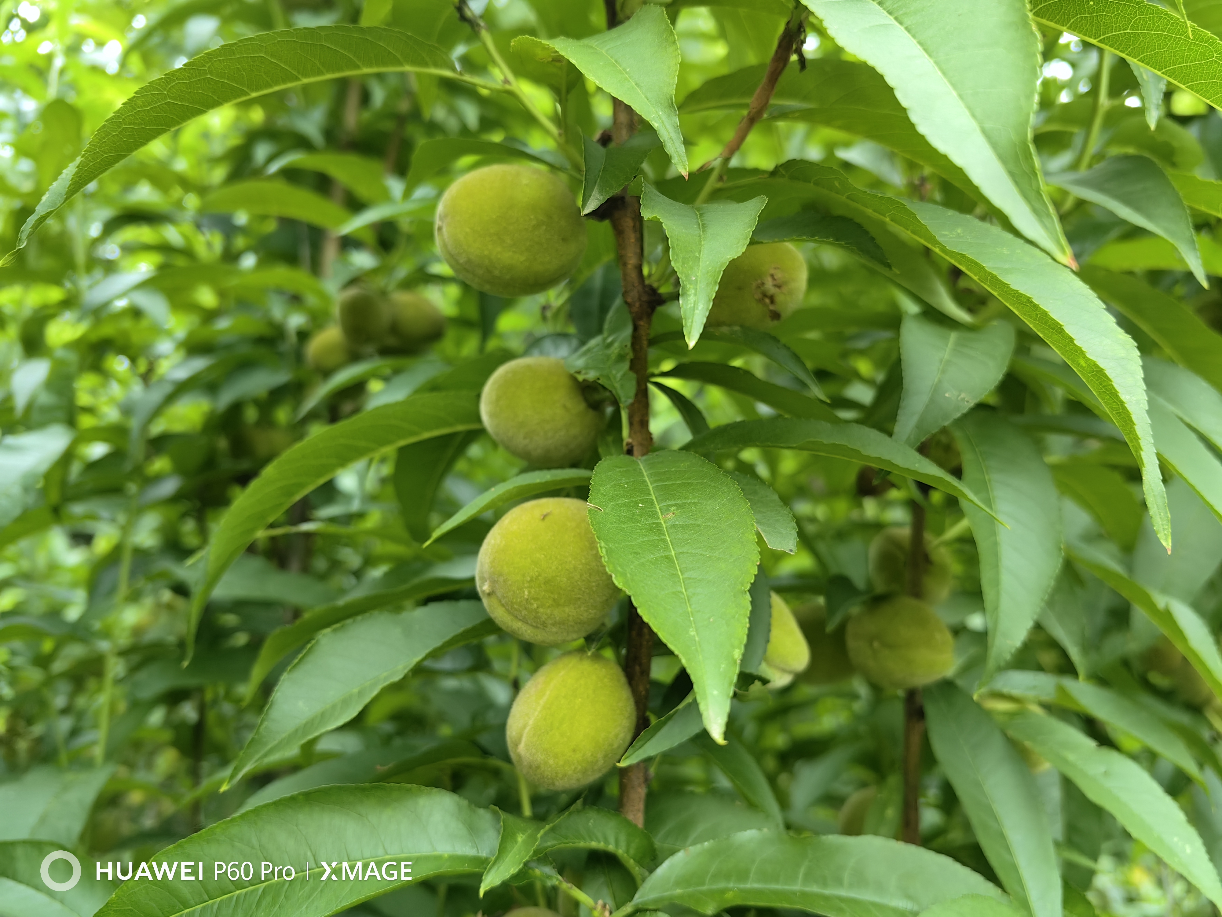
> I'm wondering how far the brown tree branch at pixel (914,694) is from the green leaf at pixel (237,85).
Somewhere around 29 cm.
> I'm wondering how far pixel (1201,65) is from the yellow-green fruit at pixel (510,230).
Somewhere around 18 cm.
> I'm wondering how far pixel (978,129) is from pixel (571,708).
Somewhere around 17 cm.
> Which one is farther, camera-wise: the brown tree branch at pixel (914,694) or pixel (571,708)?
That would be the brown tree branch at pixel (914,694).
